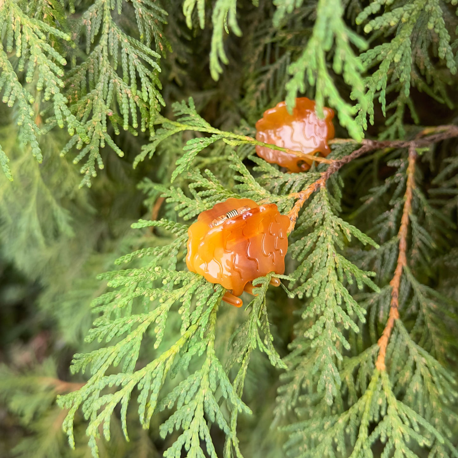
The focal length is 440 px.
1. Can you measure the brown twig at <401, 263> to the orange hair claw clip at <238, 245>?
8.6 cm
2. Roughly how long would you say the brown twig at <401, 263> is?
10.1 cm
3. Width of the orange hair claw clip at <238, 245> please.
3.9 cm
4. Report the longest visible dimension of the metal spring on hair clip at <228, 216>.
1.5 cm
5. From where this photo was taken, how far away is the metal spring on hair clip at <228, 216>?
15.2 cm
